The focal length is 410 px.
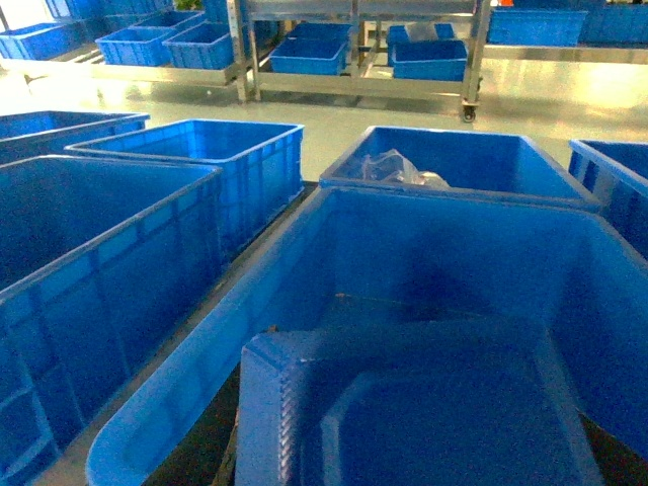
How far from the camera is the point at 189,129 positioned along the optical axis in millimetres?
1026

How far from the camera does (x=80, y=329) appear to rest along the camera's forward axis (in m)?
0.35

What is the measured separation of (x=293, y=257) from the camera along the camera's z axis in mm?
380

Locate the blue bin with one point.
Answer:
[456,254]

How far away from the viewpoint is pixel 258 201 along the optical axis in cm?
77.3

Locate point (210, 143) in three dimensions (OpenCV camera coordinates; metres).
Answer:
(-0.318, -0.279, 1.050)

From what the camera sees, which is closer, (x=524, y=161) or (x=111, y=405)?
(x=111, y=405)

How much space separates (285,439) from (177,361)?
181 millimetres

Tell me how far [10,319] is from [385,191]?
38.9 centimetres

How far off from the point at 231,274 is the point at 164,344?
188 mm

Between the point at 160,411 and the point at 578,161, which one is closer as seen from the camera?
the point at 160,411

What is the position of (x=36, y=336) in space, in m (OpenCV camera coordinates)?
(-0.223, 0.065, 0.304)

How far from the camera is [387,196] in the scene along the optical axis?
507 millimetres

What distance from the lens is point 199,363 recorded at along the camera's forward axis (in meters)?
0.23

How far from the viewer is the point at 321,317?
0.52 m

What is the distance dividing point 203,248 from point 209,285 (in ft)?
0.19

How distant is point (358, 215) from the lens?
52.2 centimetres

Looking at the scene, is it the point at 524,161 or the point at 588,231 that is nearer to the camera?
the point at 588,231
